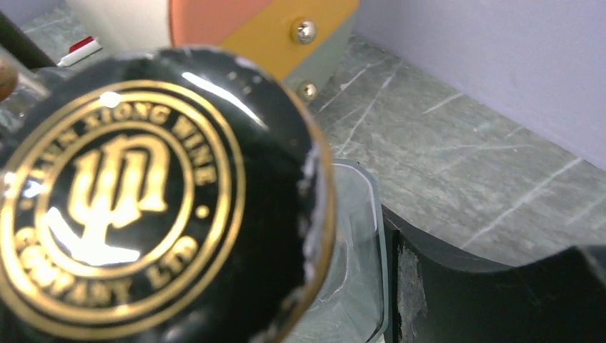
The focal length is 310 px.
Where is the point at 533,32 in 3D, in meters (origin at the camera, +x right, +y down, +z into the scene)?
(0.225, -0.138, 0.307)

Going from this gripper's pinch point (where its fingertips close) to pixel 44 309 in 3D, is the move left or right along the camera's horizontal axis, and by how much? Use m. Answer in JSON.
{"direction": "left", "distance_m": 0.038}

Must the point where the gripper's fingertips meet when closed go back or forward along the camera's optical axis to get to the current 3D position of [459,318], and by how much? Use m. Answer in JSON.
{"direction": "back", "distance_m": 0.089}

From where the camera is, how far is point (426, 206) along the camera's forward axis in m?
0.335

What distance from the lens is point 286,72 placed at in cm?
30.1

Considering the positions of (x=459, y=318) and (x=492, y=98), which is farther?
(x=492, y=98)

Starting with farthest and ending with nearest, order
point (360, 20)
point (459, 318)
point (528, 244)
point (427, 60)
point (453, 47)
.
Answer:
point (360, 20)
point (427, 60)
point (453, 47)
point (528, 244)
point (459, 318)

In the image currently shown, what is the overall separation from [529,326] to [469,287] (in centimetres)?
1.1

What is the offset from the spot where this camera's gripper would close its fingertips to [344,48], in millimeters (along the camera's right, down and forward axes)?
(48, -163, 219)

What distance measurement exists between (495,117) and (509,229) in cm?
14.4

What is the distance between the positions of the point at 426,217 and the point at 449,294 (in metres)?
0.284

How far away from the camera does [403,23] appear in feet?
1.324

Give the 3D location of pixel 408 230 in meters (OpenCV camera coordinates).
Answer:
(0.034, 0.021, 0.105)

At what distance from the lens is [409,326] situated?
0.089 m

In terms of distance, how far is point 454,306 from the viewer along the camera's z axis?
0.203ft

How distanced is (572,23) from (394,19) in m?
0.192

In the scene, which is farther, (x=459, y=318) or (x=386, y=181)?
(x=386, y=181)

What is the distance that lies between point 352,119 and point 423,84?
111mm

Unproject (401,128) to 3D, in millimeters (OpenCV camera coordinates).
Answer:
(114, -50, 381)

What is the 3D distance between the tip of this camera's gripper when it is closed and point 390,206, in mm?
212

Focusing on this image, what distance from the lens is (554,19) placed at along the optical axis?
288 mm

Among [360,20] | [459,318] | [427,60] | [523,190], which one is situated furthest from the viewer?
[360,20]

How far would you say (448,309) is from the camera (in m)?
0.064

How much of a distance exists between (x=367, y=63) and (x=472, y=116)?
0.154 meters

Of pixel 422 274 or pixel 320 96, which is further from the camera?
pixel 320 96

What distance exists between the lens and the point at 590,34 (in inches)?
10.94

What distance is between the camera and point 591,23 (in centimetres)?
27.2
